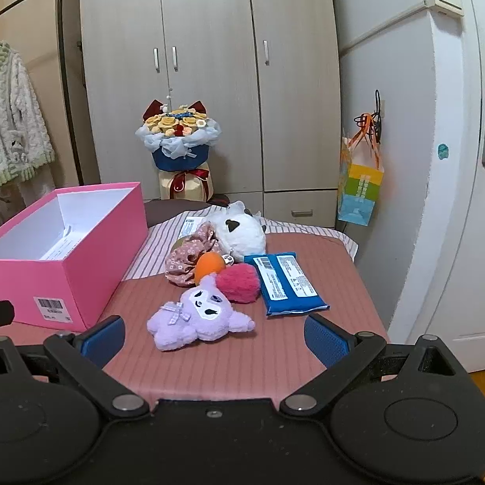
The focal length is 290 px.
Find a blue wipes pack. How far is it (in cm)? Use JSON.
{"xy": [288, 285], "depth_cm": 38.3}
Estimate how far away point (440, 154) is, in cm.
49.4
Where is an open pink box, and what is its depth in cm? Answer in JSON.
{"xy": [53, 277], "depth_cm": 29.6}
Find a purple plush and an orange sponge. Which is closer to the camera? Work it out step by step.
Purple plush: pixel (198, 318), depth ≈ 31.9 cm
Orange sponge: pixel (210, 265), depth ≈ 39.9 cm
Depths: 31.9 < 39.9
Closer: purple plush
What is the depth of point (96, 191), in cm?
54.4
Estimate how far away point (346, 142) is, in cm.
85.7
